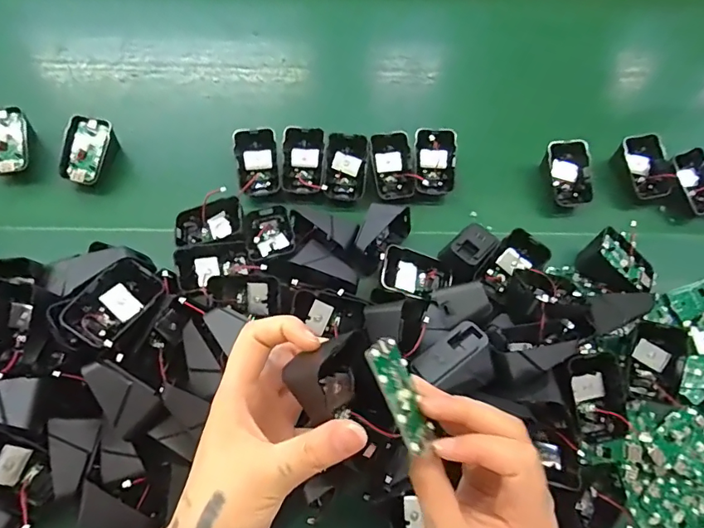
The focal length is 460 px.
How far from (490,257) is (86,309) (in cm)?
35.1

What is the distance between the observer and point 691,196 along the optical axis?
1.635 ft

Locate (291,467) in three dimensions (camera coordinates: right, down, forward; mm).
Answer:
(-29, 99, 225)

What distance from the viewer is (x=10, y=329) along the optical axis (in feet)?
1.23

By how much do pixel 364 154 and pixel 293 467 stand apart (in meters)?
0.34

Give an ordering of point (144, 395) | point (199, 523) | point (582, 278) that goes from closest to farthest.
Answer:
point (199, 523)
point (144, 395)
point (582, 278)

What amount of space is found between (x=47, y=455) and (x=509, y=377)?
1.204 ft

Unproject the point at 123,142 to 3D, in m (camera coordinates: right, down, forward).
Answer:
(-0.261, -0.138, 0.528)

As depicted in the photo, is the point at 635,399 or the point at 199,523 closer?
the point at 199,523

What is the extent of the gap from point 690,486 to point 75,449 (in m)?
0.52

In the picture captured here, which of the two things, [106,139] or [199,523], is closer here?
[199,523]

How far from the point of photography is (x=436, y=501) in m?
0.24

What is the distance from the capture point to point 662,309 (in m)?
0.46

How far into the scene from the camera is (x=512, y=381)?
0.37 m

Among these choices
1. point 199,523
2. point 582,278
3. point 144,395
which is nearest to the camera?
point 199,523

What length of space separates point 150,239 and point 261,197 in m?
0.13

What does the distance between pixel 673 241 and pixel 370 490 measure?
0.41 meters

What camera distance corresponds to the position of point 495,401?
14.49 inches

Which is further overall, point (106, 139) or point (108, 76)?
point (108, 76)

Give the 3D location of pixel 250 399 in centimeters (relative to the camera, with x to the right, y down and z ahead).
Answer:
(-5.6, 7.6, 25.7)

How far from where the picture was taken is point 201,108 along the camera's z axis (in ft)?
1.79

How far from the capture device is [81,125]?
0.48 meters

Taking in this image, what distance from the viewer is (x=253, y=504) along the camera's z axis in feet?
0.74
